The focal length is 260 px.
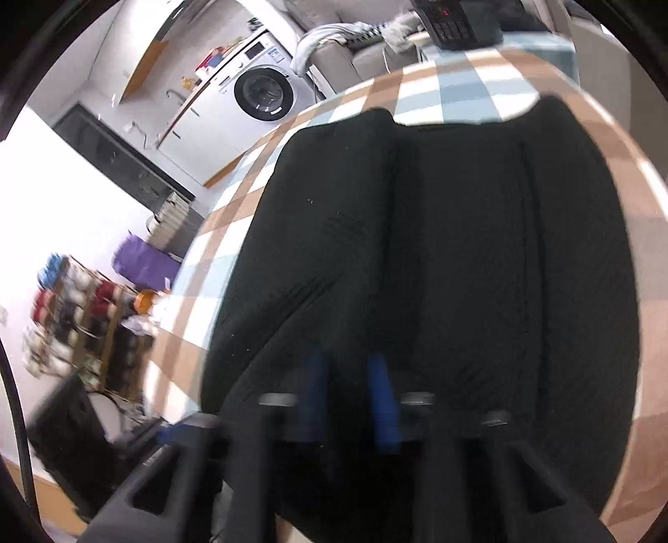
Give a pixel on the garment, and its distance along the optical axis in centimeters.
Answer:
[459, 251], 15.0 centimeters

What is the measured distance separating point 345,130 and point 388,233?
0.453ft

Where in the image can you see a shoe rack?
(75, 318)

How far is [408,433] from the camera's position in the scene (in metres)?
0.066

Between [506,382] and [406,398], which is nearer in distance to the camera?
[406,398]

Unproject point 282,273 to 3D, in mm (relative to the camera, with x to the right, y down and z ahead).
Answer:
(-50, -13, 193)

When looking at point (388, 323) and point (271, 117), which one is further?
point (271, 117)

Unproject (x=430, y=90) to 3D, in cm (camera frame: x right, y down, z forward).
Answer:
(12.4, -29.6, 28.1)

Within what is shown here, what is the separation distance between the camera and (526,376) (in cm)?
10.5

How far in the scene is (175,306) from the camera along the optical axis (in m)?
0.368

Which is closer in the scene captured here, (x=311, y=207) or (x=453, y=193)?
(x=453, y=193)

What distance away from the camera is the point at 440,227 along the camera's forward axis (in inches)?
6.38

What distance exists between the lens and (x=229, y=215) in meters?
0.405

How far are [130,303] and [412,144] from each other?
1.883 meters

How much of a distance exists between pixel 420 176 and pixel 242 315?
0.181 meters

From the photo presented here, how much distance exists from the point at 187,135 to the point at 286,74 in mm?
1522

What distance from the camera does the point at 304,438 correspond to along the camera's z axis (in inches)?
2.53

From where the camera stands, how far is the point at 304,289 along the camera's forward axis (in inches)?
6.89

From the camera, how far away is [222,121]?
6.063 ft
